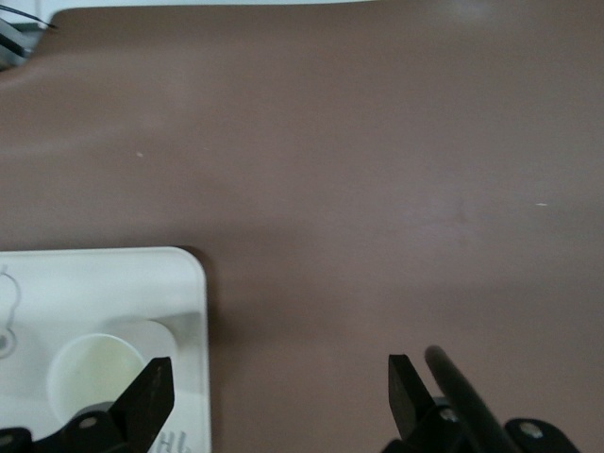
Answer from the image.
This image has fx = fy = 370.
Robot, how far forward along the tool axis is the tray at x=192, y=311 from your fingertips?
6.9 in

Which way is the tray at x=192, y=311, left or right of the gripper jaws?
left

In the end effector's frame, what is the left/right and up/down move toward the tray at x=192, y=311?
left 3.6 in and down 1.5 in

